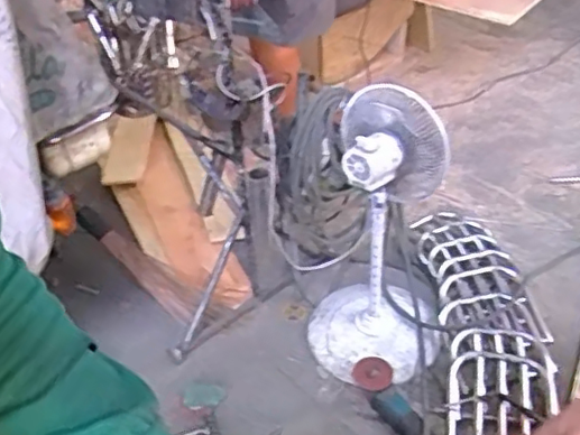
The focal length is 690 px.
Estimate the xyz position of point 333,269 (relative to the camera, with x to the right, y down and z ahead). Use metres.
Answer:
(0.129, 0.154, 2.031)

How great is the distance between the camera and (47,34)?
1.197 metres

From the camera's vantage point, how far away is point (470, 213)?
2.122 metres

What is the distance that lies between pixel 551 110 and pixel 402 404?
1.507m

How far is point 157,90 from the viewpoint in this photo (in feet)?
6.133

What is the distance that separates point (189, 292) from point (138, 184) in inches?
24.49

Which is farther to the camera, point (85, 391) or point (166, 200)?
point (166, 200)

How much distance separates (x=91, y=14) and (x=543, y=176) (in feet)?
4.974

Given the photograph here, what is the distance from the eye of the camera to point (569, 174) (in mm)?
2310

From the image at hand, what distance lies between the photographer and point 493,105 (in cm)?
275.8

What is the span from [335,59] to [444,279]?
1255 millimetres

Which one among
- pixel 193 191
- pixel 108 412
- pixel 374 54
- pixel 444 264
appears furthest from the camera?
pixel 374 54

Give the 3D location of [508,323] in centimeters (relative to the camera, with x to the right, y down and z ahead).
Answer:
(55.7, 27.0, 174.6)

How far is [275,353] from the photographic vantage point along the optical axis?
1778 mm

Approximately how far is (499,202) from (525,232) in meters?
0.180

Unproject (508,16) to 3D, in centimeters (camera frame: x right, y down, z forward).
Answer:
(70.0, -64.4, 219.4)

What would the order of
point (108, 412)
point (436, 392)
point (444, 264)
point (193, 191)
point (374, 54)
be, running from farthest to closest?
point (374, 54) → point (193, 191) → point (444, 264) → point (436, 392) → point (108, 412)

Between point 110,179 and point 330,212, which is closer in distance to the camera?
point 330,212

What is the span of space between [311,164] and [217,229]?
523mm

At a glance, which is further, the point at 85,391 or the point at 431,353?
the point at 431,353

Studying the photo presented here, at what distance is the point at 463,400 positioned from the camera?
1.601 metres

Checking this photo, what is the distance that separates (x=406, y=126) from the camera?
1.465 m

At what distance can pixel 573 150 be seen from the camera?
7.807ft
